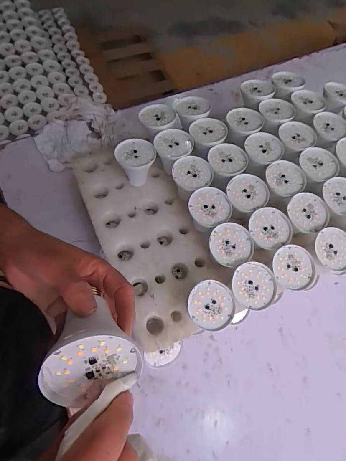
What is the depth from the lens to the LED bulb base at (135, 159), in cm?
52.0
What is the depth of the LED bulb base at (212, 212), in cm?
49.1
